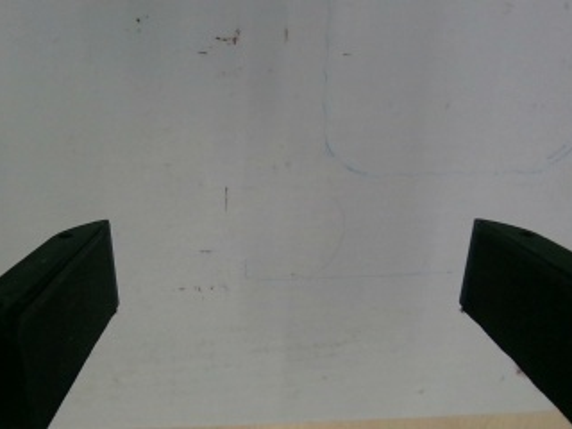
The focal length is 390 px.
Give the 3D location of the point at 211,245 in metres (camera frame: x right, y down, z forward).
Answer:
(-0.050, 0.021, 0.259)

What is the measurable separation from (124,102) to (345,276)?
186 millimetres

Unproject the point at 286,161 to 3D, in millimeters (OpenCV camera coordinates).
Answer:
(0, -34, 253)

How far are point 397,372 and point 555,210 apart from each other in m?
0.163

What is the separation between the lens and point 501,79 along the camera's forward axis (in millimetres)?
261

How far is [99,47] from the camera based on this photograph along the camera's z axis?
22.0cm

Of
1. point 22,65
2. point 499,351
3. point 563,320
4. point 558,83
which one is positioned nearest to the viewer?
point 563,320

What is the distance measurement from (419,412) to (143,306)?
231mm

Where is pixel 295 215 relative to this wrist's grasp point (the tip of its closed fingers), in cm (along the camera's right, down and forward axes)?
(0.7, -0.6, 15.0)

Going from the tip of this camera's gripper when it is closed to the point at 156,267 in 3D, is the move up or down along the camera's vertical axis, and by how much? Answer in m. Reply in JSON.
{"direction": "down", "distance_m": 0.029}

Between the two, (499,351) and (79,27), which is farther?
(499,351)

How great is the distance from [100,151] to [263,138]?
0.102 m

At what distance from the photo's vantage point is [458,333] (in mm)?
304

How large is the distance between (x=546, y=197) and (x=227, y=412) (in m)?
0.278

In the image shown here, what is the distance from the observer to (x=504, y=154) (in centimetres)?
27.5

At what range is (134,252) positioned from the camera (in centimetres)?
25.2

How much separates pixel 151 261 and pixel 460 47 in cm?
24.2

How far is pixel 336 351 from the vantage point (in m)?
0.293

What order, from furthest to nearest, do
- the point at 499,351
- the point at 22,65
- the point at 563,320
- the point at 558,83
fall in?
the point at 499,351 → the point at 558,83 → the point at 22,65 → the point at 563,320

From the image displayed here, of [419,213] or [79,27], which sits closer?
[79,27]

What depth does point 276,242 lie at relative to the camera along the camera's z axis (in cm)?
26.5

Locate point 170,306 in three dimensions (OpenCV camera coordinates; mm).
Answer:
(-81, 64, 265)

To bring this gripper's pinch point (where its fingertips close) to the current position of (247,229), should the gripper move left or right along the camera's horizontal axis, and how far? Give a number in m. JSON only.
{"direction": "left", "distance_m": 0.025}

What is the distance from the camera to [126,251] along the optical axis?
0.824ft

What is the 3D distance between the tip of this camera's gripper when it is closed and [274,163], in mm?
145

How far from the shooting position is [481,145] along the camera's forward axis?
271mm

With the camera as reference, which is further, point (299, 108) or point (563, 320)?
point (299, 108)
